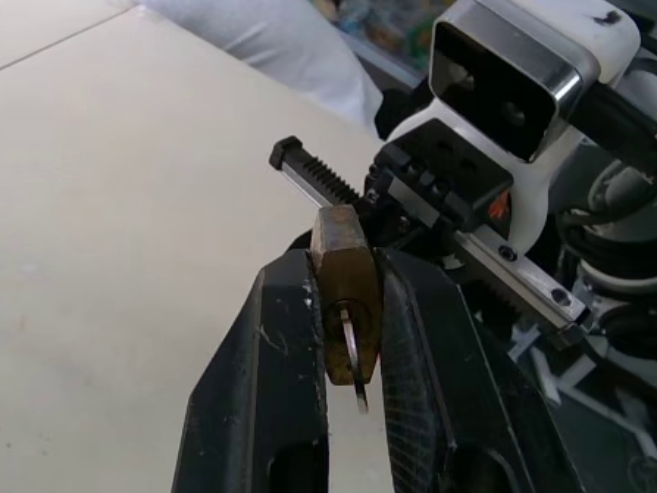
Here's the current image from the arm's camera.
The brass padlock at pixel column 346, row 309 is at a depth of 4 inches.
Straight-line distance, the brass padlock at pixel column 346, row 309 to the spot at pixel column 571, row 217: 8 inches.
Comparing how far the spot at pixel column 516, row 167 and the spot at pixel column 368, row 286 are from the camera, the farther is the spot at pixel column 516, row 167.
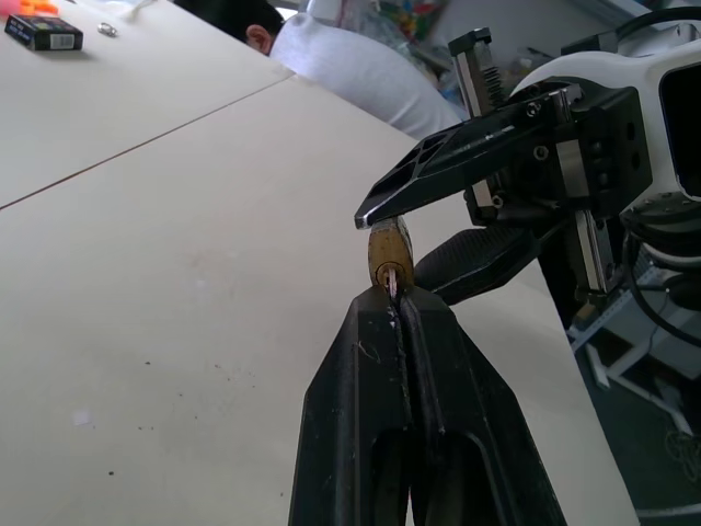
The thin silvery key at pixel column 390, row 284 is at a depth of 4 inches.
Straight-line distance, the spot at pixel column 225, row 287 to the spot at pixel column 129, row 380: 3 inches.
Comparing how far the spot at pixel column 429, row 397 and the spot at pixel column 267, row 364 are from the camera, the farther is the spot at pixel column 267, row 364.
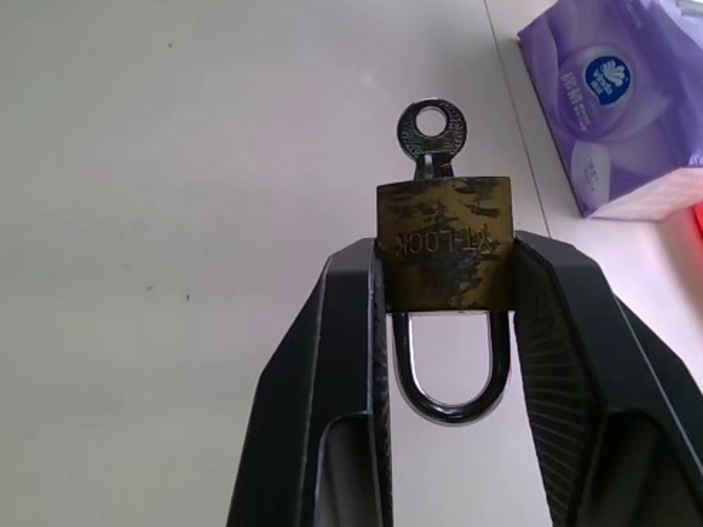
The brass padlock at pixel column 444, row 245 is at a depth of 4 inches.
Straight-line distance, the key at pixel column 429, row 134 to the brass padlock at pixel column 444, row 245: 1 inch.
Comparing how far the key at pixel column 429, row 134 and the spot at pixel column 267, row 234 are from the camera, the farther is the spot at pixel column 267, row 234.
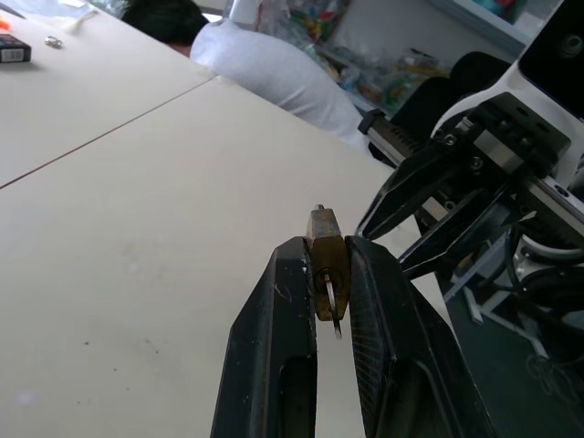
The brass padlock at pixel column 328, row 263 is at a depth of 4 inches.
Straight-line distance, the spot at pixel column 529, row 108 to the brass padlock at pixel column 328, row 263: 5 inches.
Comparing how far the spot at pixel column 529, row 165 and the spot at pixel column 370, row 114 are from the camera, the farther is the spot at pixel column 370, row 114.
